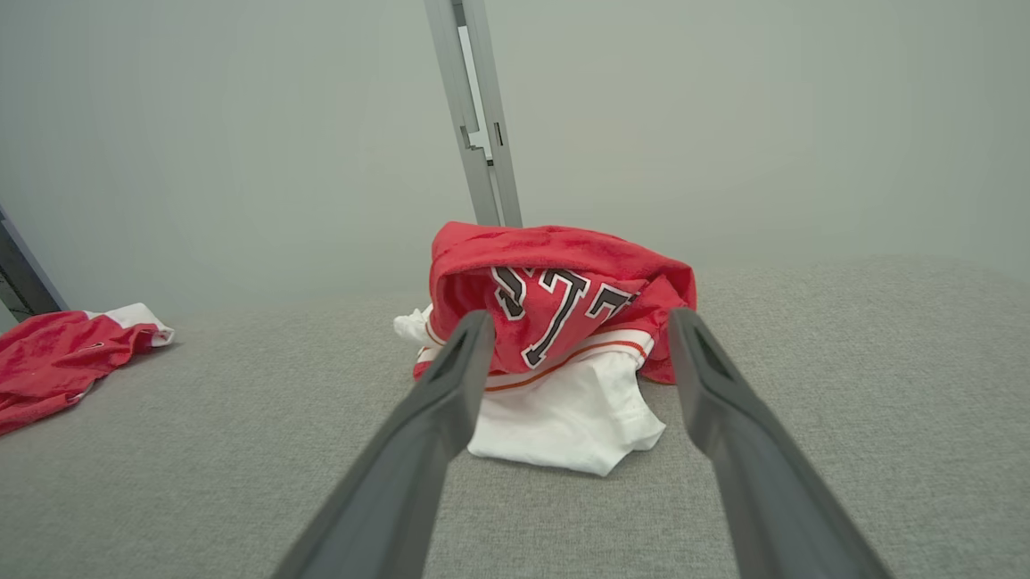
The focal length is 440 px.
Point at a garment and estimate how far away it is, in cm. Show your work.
Location: (578, 292)
Edges: (521, 460), (558, 227)
Span in the image = sqrt((558 - 521)**2 + (460 - 227)**2) = 236 px
True span ~ 13.3 cm
Depth = focal length * true span / span in the image = 440 * 13.3 / 236 = 24.8 cm
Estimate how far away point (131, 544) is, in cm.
23.5
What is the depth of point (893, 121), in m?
0.626
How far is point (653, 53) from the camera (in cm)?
61.4
